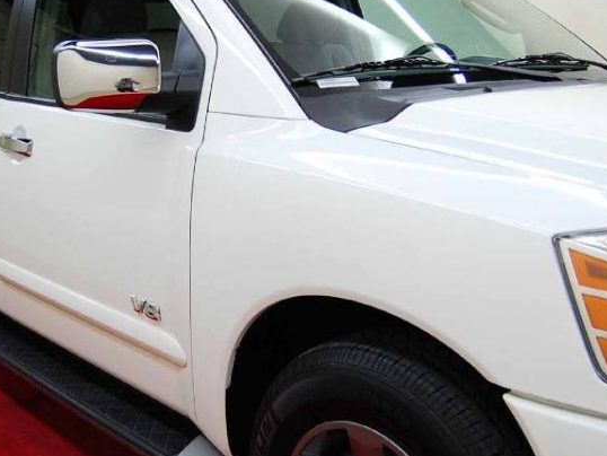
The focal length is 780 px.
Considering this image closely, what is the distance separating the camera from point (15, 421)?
100 inches

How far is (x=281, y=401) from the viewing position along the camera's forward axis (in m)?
1.49

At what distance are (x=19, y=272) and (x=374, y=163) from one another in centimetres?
130

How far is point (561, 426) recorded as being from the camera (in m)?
1.13

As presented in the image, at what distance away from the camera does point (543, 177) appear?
1243 millimetres

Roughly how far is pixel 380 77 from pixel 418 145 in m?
0.39

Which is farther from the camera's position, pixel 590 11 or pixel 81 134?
pixel 590 11

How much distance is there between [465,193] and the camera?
4.06ft

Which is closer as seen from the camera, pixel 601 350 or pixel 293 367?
pixel 601 350

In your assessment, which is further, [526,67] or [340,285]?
[526,67]

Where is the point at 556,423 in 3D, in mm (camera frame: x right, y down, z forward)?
(357, 278, 1132)

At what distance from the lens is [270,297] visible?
1472 millimetres

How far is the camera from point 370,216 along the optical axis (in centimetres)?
131

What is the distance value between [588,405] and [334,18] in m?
1.12

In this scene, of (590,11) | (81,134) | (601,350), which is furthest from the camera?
(590,11)

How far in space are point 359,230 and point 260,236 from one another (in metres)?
0.24

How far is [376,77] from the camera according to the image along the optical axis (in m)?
1.73

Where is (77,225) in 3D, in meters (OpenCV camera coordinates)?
(-0.57, -0.01, 1.93)

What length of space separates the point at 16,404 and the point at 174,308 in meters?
1.31

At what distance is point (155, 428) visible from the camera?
1.88 meters

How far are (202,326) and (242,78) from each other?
20.9 inches

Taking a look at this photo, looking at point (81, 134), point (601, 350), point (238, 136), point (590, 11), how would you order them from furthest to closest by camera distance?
point (590, 11) → point (81, 134) → point (238, 136) → point (601, 350)

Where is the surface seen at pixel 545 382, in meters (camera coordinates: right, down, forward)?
(0.34, 0.22, 1.14)
